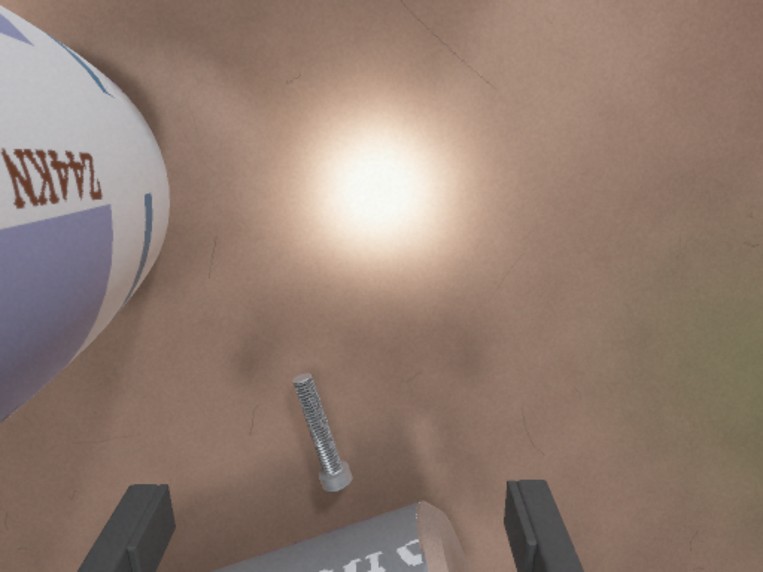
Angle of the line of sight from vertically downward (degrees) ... 14
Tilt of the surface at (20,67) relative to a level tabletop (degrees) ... 87
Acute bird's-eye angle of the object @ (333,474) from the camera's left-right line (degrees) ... 74
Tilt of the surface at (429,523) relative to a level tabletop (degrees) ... 87
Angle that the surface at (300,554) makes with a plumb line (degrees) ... 8
